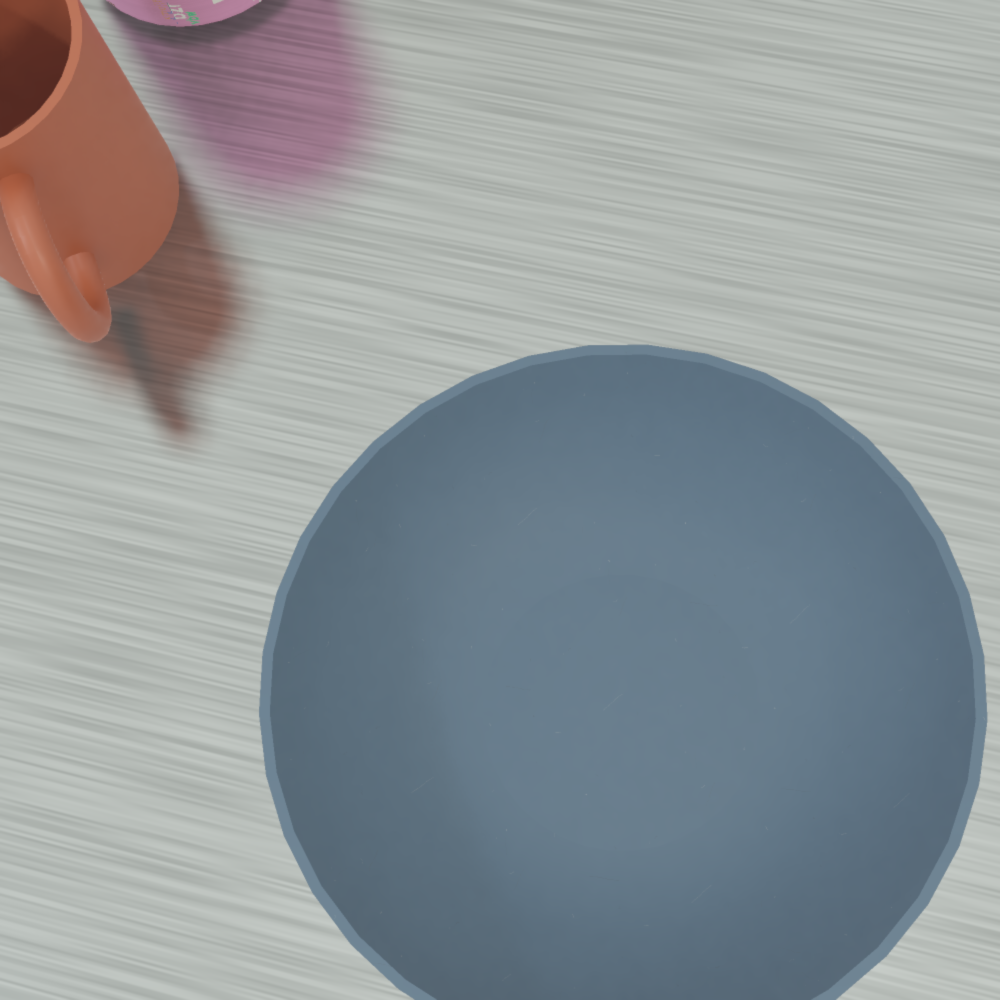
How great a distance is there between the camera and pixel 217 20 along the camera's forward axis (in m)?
0.569

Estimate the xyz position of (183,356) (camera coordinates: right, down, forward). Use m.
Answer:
(-0.100, -0.046, 0.545)

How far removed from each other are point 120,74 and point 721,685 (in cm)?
25.1

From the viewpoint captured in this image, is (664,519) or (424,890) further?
(664,519)

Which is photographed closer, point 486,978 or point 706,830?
point 486,978

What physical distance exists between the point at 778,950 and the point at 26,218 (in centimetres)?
28.3

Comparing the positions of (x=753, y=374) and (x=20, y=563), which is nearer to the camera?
(x=753, y=374)

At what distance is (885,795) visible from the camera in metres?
0.467

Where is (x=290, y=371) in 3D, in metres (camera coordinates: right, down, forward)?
(-0.066, -0.040, 0.541)

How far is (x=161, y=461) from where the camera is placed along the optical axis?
1.761 ft

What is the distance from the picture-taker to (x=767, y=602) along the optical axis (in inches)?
19.73

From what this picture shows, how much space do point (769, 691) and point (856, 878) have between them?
61 millimetres

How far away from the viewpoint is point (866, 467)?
469mm

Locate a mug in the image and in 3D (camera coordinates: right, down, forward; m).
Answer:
(75,165), at (-0.121, -0.095, 0.489)

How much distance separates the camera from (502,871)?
48.6 centimetres

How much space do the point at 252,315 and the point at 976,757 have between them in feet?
0.850

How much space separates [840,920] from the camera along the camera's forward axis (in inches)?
17.81

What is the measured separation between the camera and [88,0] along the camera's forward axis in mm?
584
